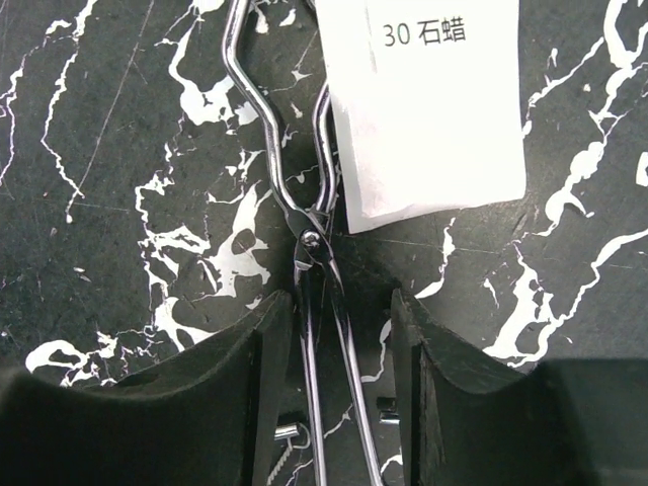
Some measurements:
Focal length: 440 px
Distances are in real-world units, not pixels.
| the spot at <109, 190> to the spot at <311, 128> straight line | 0.069 m |
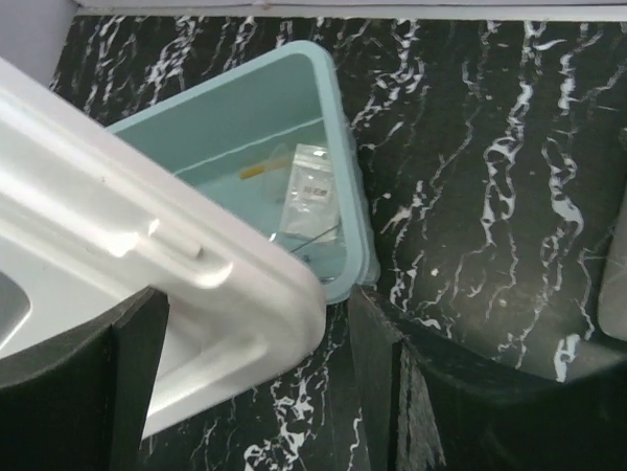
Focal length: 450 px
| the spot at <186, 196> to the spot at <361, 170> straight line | 0.375 m |
